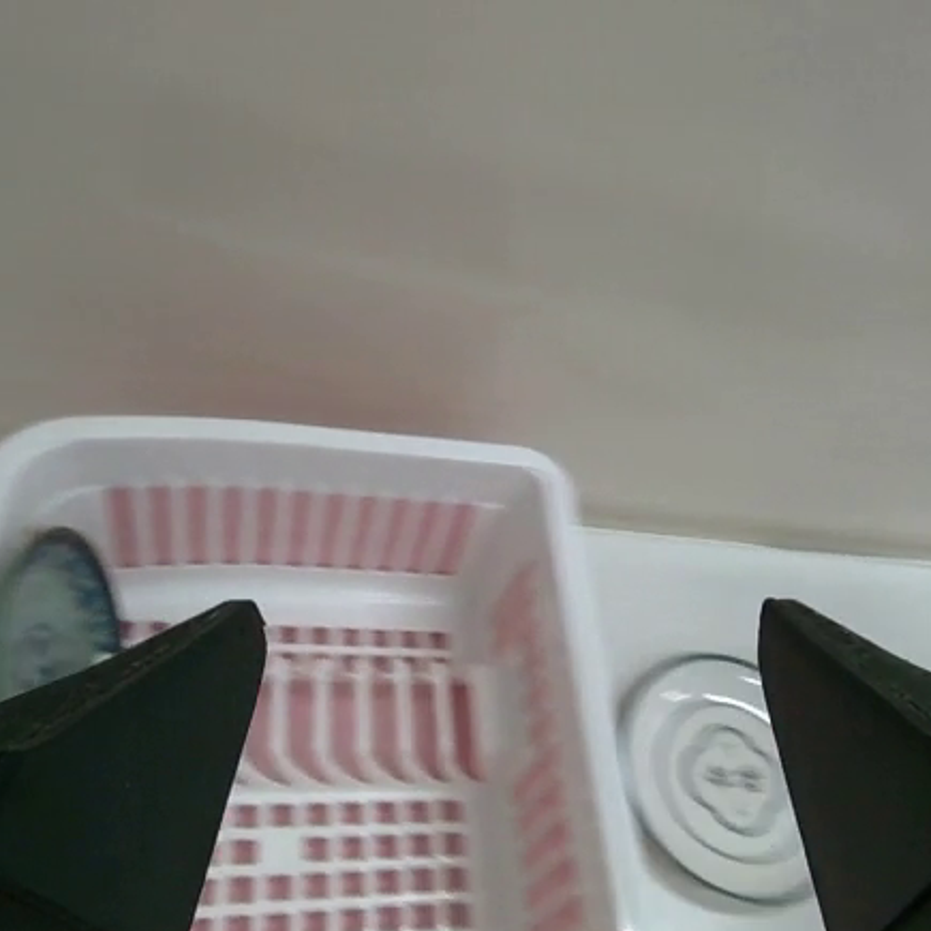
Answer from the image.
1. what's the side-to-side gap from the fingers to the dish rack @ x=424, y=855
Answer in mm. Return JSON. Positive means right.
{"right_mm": -60}
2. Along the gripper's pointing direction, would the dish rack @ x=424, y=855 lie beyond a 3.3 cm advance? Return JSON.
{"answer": true}
